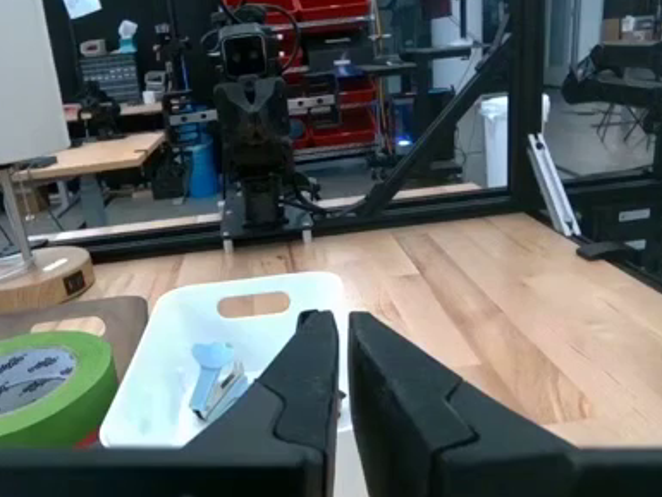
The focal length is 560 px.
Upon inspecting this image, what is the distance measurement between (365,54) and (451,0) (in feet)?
2.814

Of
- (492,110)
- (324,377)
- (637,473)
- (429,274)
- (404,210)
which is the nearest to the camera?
(637,473)

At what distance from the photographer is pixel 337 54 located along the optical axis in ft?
15.738

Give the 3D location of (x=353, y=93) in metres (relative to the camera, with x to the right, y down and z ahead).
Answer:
(0.188, -1.362, 4.910)

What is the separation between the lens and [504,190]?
837 mm

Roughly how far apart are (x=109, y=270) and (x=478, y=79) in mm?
554

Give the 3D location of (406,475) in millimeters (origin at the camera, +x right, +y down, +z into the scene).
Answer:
(9, 29, 71)

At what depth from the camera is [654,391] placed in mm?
407

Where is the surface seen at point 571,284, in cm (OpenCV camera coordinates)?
(24.2, 3.6, 57.9)

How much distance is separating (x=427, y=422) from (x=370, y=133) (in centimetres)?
504.4

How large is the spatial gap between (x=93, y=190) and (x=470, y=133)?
3.241 m

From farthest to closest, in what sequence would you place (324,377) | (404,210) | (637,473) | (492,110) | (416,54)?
(416,54), (492,110), (404,210), (324,377), (637,473)

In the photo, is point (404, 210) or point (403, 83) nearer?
point (404, 210)

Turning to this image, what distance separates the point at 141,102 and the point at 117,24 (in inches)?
27.43

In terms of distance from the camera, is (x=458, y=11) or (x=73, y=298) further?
(x=458, y=11)

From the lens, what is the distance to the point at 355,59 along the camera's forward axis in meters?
4.805

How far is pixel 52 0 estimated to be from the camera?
4.684 m

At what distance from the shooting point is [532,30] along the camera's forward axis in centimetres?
72.9

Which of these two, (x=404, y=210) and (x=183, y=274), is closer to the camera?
(x=183, y=274)

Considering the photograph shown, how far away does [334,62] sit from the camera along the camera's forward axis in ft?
15.815

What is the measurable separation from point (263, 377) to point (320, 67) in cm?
502.4

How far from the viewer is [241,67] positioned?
1.919 ft

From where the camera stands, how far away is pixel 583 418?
1.253ft
